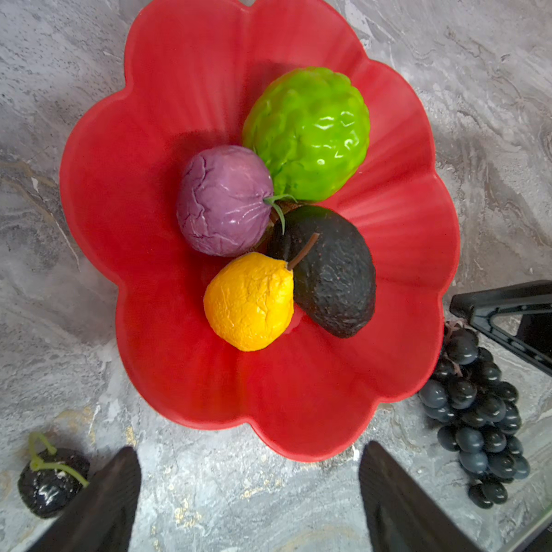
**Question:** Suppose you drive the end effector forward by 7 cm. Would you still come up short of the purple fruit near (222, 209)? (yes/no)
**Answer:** yes

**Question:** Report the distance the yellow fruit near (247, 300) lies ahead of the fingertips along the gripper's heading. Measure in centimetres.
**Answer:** 8.3 cm from the fingertips.

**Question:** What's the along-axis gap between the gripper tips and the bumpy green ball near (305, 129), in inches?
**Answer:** 4.8 in more.

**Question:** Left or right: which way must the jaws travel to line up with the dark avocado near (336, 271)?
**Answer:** Right, I think.

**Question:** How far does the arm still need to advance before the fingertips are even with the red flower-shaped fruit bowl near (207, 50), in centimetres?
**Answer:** I'd say 15.2 cm.

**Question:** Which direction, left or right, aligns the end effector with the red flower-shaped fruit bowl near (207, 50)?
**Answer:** I'd say left.

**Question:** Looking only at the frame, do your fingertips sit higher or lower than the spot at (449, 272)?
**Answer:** The fingertips are lower in the frame.

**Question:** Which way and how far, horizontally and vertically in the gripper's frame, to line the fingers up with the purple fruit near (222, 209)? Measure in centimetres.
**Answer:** Shift 1.1 cm to the left and 4.9 cm up.

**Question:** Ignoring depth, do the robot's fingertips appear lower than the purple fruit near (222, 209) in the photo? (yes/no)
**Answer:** Yes.

